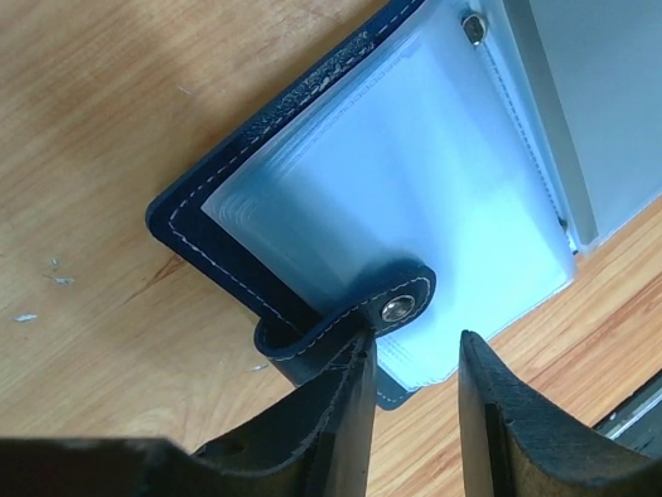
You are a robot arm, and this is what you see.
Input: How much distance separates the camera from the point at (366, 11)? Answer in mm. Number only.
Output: 114
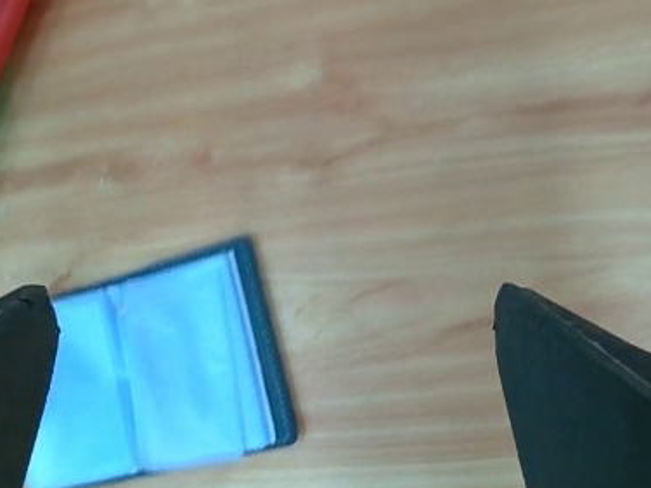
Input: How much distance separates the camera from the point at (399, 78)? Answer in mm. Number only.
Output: 355
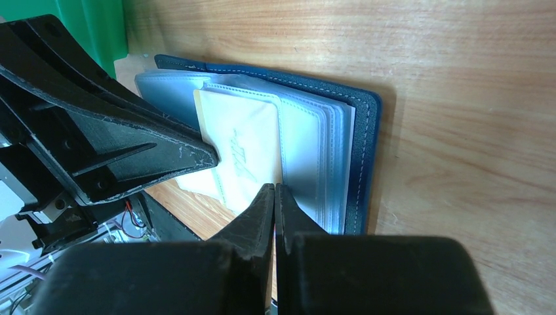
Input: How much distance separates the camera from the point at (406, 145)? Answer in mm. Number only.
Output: 103
